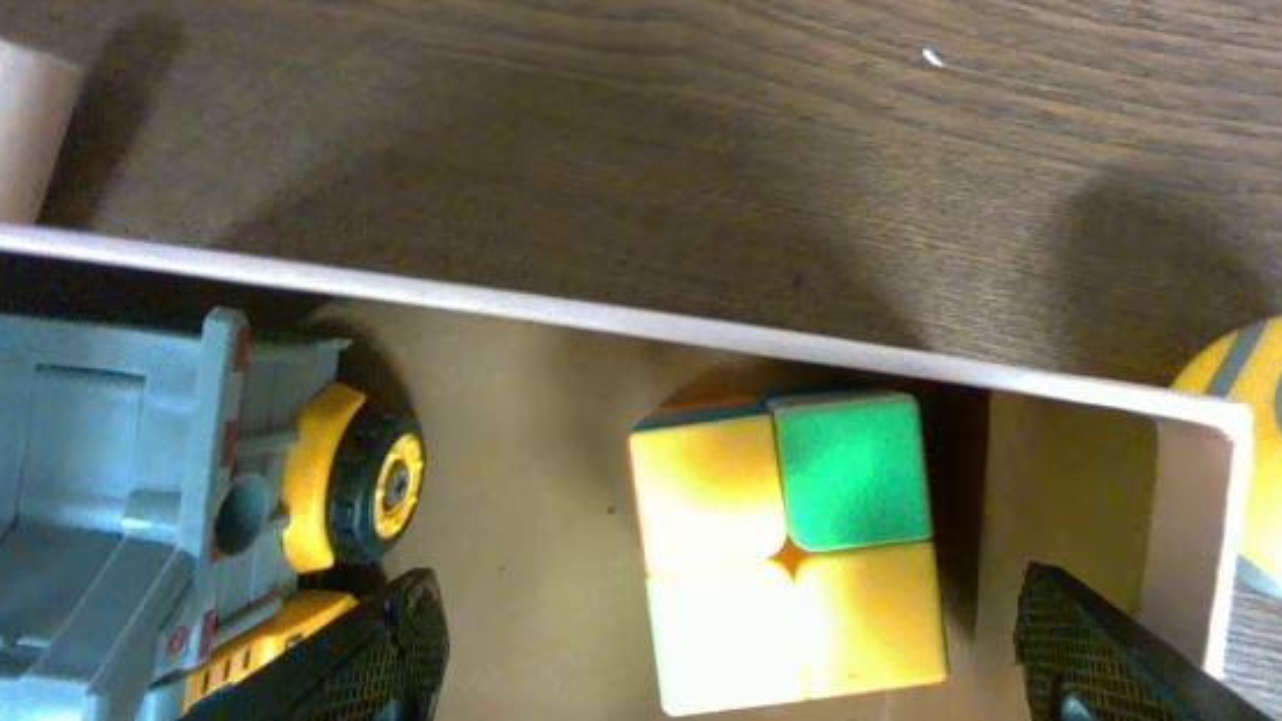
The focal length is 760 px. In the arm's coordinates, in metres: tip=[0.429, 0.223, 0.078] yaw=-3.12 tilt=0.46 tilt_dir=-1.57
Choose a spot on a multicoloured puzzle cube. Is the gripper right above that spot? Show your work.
Multicoloured puzzle cube: at (782, 499)
Spot straight below the gripper: (710, 545)
Gap right in the picture: about 0.012 m
Gap up in the picture: about 0.008 m
Picture right, in the arm's axes = (cos(yaw), sin(yaw)) = (cos(-3.12), sin(-3.12)) = (-1.000, -0.022)
Picture up, in the arm's axes = (-sin(yaw), cos(yaw)) = (0.022, -1.000)
Move = gap right * picture right + gap up * picture up = 0.012 * (-1.000, -0.022) + 0.008 * (0.022, -1.000) = (-0.012, -0.008) m
Goal = tip + move = (0.429, 0.223) + (-0.012, -0.008) = (0.417, 0.215) m
Distance to move = sqrt((-0.012)^2 + (-0.008)^2) = 0.014 m
Lined up (within 0.02 m)? 0.014 < 0.02, so yes
